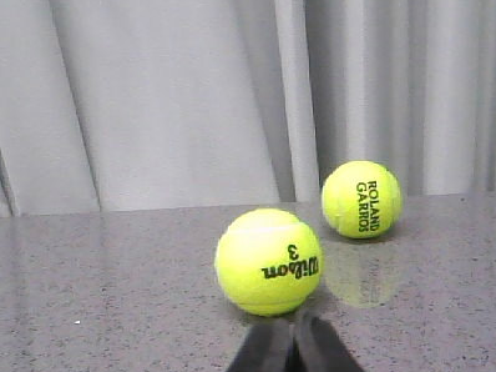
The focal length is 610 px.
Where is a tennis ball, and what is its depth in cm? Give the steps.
Position in the image: (268, 256)
Edges: (232, 301), (303, 222)
Apparent size = √((303 - 232)² + (301 - 222)²) = 106 px
Actual size ≈ 6.7 cm
Distance from the camera = focal length · actual size / apparent size = 610 · 6.7 / 106 = 38.6 cm
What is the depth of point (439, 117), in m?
0.643
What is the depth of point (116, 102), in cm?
64.8
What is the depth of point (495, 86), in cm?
65.4
